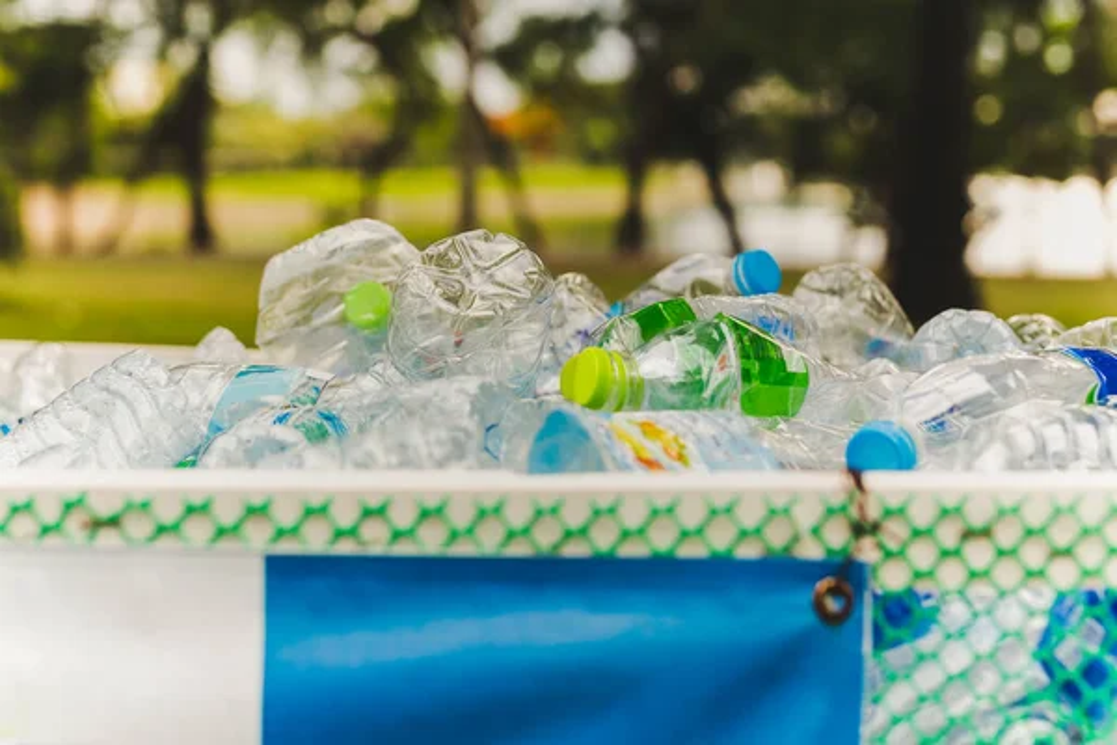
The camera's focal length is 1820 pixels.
**Question:** What's the length of the vector from the clear plastic bottle at x=697, y=371 to the blue bottle cap at x=881, y=447, in inches?
**Answer:** 7.0 in

**Question:** what is distance of the clear plastic bottle at x=697, y=371 to the camera
Measure in inches.
**Answer:** 35.8 in

**Question:** For this image, is the bottle label at x=682, y=444 less than 40 in away from the camera? (Y/N)
**Answer:** Y

**Question:** i need the depth for the blue bottle cap at x=881, y=447
Measure in inches.
**Answer:** 29.3 in

**Question:** Ranking the green bottle cap at x=594, y=379 and point x=484, y=326 by distance from the camera, which comes out farther?
**Answer:** point x=484, y=326

**Question:** I want to know how far the green bottle cap at x=594, y=379 is from the bottle label at x=682, y=444. Measure in inches.
**Answer:** 2.8 in

